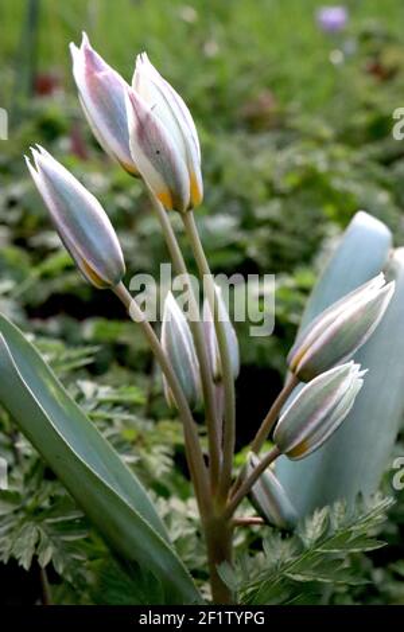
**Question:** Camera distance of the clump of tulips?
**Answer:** 424mm.

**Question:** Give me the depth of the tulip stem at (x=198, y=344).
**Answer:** 409mm.

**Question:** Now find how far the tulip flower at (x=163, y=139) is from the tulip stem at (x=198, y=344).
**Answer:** 54mm.

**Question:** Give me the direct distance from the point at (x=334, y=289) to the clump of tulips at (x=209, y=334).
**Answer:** 49mm.

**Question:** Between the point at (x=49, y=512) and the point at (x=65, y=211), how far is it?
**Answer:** 84mm.

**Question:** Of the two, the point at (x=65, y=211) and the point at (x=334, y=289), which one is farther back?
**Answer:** The point at (x=334, y=289).

